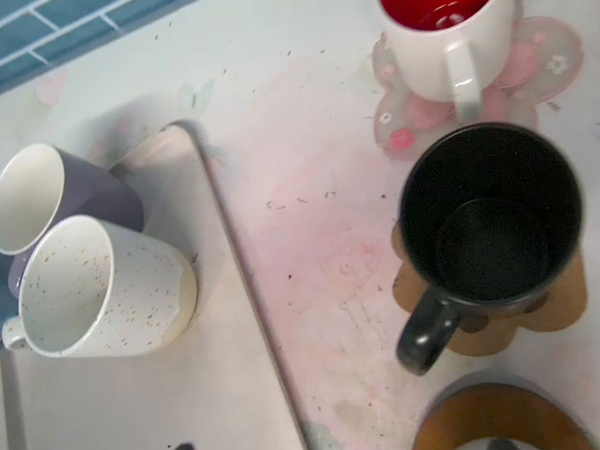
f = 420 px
which nearer point (6, 101) vs point (148, 175) = point (148, 175)
point (240, 438) depth value = 32.4cm
point (294, 111) observed depth = 38.1cm
